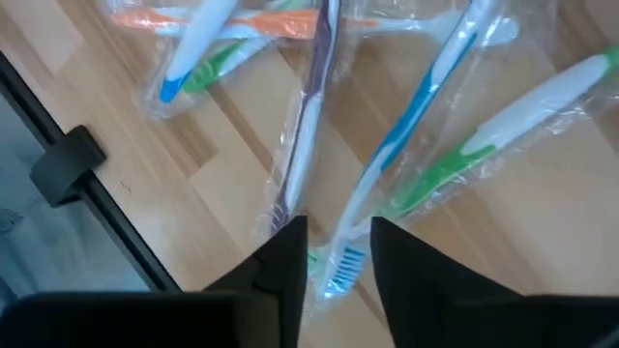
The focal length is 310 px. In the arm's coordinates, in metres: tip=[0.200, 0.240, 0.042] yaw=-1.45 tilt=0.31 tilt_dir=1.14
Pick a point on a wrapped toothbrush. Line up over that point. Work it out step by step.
Wrapped toothbrush: pixel (392, 179)
Spot straight below the gripper: (357, 192)
Offset right in the picture ~ 0.017 m
Offset up in the picture ~ 0.007 m
Picture right, in the arm's axes = (cos(yaw), sin(yaw)) = (cos(-1.45), sin(-1.45)) = (0.121, -0.993)
Picture up, in the arm's axes = (-sin(yaw), cos(yaw)) = (0.993, 0.121)
Move = offset right * picture right + offset up * picture up = 0.017 * (0.121, -0.993) + 0.007 * (0.993, 0.121) = (0.009, -0.016) m
Goal = tip + move = (0.200, 0.240) + (0.009, -0.016) = (0.209, 0.224) m
Length of the move = sqrt(0.009**2 + (-0.016)**2) = 0.018 m
Lined up already (within 0.02 m)? 0.018 < 0.02, so yes
